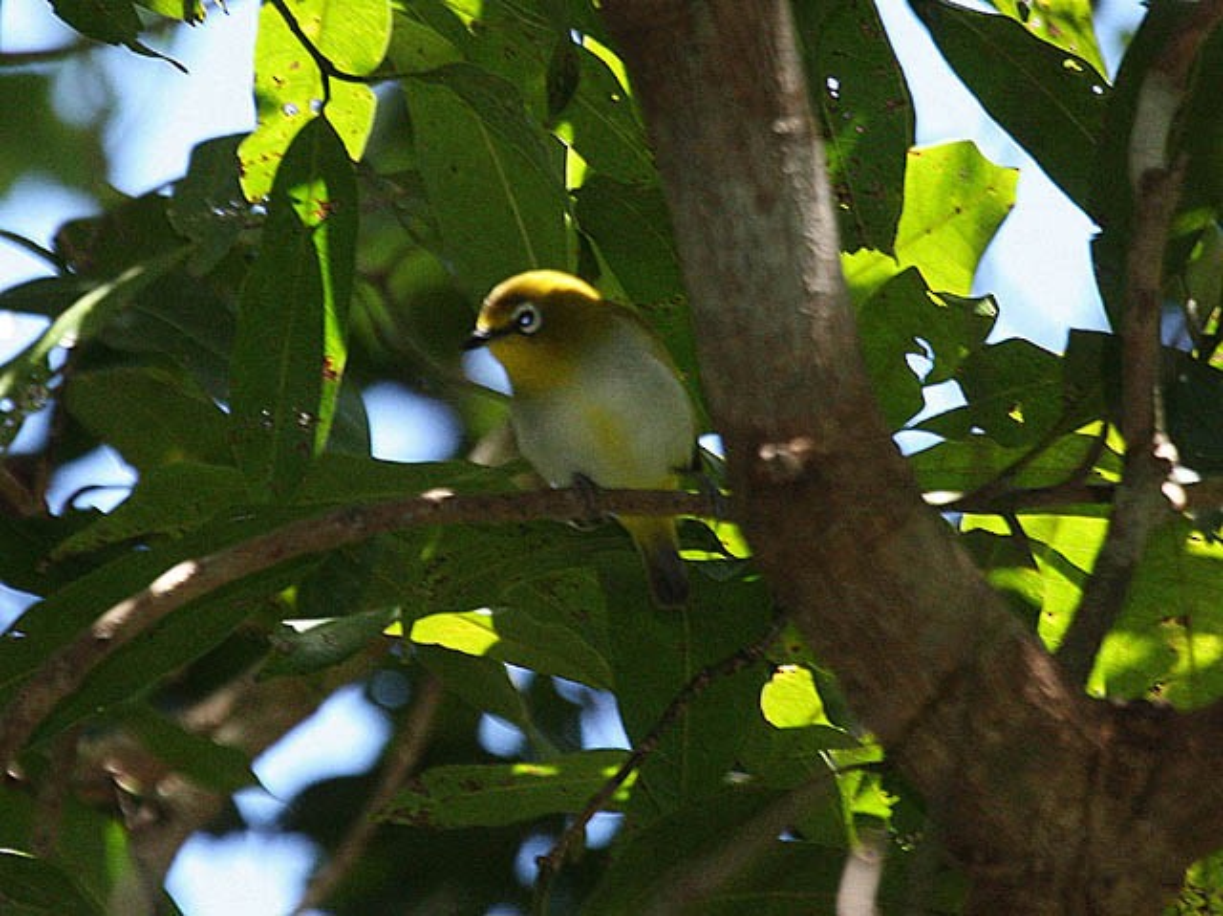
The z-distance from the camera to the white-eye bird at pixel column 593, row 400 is 74.3 centimetres.
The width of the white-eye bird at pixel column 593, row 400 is 4.4 centimetres.
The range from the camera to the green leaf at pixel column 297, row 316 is 60.7 centimetres.
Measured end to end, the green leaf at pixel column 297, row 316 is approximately 8.0 centimetres.
